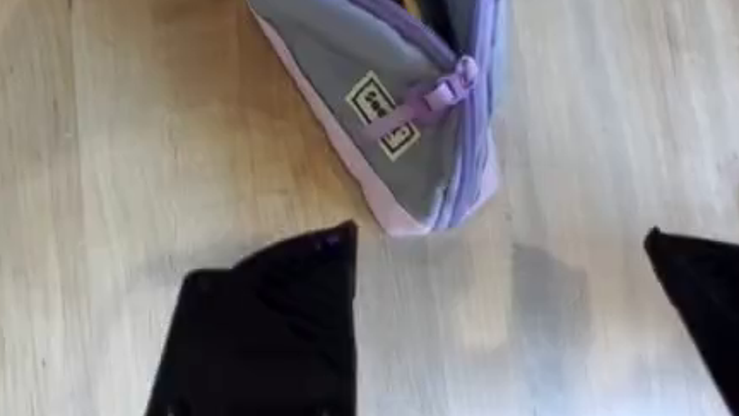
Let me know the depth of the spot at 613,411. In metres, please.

Roughly 0.341 metres.

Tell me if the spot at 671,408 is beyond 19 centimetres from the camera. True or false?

True.

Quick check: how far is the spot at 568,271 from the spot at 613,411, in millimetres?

Estimated: 79 millimetres.

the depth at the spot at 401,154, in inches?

Maybe 11.8 inches.

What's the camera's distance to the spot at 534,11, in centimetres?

Maybe 36.9 centimetres.

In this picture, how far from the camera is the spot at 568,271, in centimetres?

About 35.0 centimetres.

